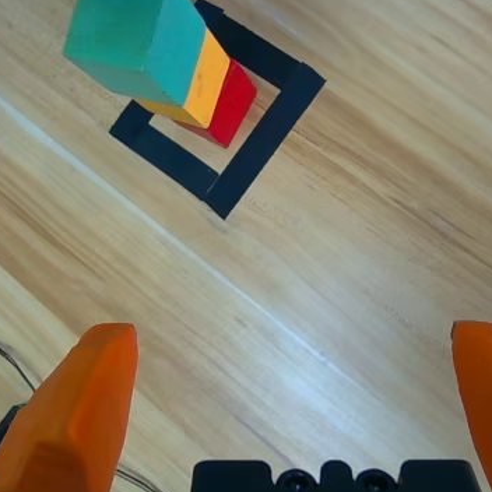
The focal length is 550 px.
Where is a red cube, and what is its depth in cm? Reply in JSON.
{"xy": [234, 102], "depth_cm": 30.9}
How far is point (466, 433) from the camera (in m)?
0.300
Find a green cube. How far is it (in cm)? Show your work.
Location: (133, 30)
Endpoints: (73, 14), (201, 49)
Apparent span = √((201 - 73)² + (49 - 14)²) = 133 px
Real span ≈ 5.6 cm
Distance = focal length · real span / apparent span = 550 · 5.6 / 133 = 23.2 cm
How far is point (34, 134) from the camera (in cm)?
37.2
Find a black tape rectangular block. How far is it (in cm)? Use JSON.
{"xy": [267, 119], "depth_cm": 33.1}
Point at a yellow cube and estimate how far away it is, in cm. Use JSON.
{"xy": [206, 77], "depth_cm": 27.1}
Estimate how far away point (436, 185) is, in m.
0.306
